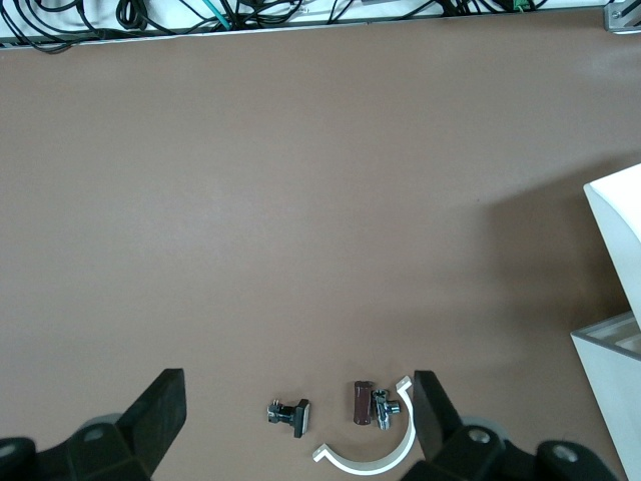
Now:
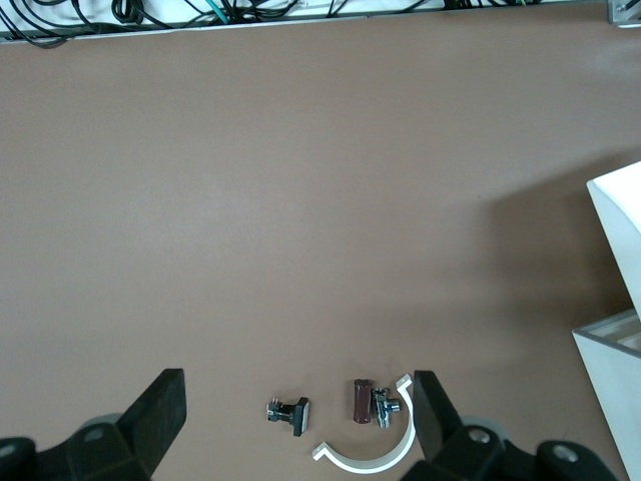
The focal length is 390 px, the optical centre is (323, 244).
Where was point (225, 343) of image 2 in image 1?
[227, 345]
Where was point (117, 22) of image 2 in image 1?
[121, 28]
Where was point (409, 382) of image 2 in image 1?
[408, 383]
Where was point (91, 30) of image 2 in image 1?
[96, 36]
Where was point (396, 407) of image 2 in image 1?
[396, 408]
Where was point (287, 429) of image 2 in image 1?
[288, 430]
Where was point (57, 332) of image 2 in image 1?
[60, 333]
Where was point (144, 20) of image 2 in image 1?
[148, 26]
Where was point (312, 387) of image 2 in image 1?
[313, 388]
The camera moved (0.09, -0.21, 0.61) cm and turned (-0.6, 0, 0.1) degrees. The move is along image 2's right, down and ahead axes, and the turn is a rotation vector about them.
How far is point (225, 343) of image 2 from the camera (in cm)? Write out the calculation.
Match in image 1: (227, 345)
Lens distortion: small
Corrected for the turn = (227, 345) rotated by (0.6, 0, -0.1) degrees = (227, 341)
Parallax in x = 227 - 225 = 2 px, too small to triangulate
Depth by eye ≈ 63.1 cm
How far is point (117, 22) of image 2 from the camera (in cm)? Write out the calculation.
Match in image 1: (121, 28)
Lens distortion: small
Corrected for the turn = (121, 28) rotated by (0.6, 0, -0.1) degrees = (119, 23)
Parallax in x = 119 - 117 = 2 px, too small to triangulate
Depth by eye ≈ 62.6 cm
